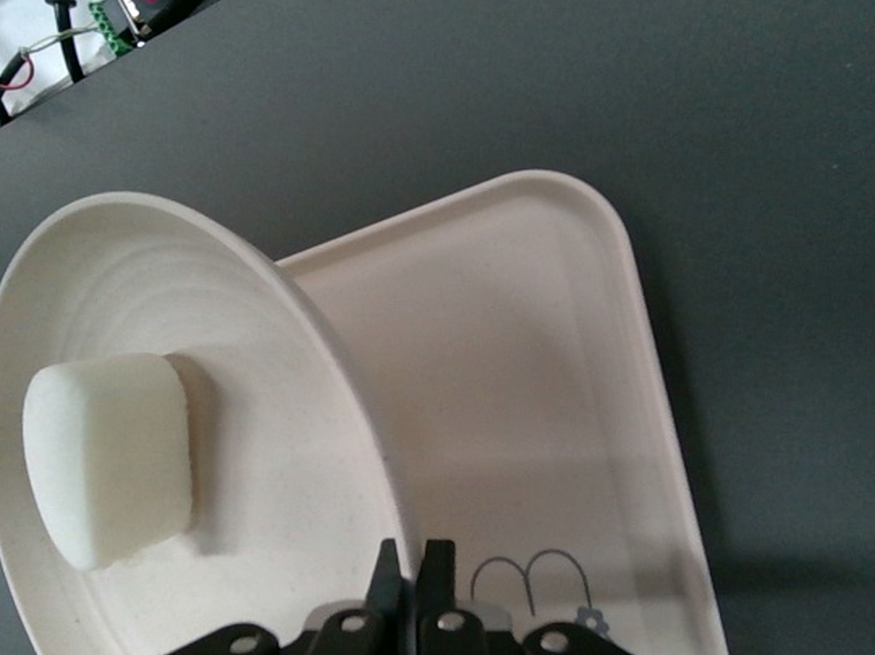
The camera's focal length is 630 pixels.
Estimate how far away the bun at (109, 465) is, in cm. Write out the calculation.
Physical size ~ 6.4 cm
Opposite edges: (98, 358), (120, 559)
Size in the image = sqrt((120 - 98)**2 + (559 - 358)**2) = 202 px
Distance = focal length * physical size / size in the image = 630 * 6.4 / 202 = 20.0 cm
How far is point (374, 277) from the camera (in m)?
0.24
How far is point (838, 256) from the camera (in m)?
0.18
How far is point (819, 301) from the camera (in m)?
0.18
